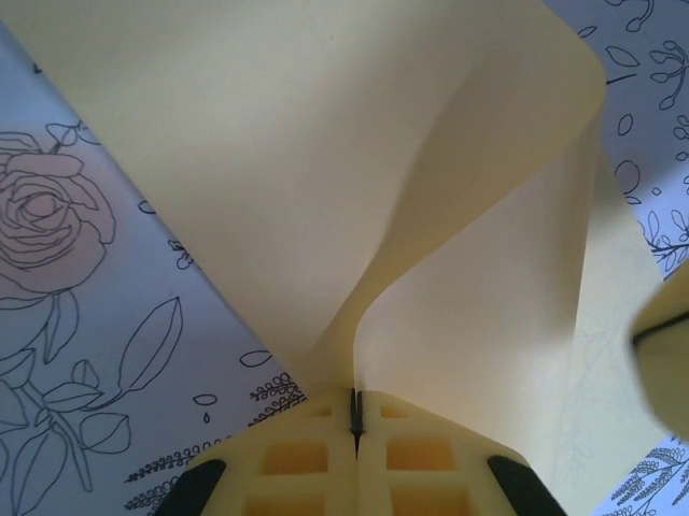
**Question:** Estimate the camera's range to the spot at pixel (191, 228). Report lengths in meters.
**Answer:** 0.082 m

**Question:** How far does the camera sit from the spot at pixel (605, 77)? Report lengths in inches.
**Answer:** 4.2 in

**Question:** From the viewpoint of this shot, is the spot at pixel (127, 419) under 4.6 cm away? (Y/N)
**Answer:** N

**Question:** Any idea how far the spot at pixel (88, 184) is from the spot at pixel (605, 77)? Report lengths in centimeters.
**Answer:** 12.3 cm

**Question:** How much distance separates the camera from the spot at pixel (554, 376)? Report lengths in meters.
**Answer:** 0.111 m

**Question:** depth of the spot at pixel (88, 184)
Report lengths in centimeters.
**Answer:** 7.6 cm

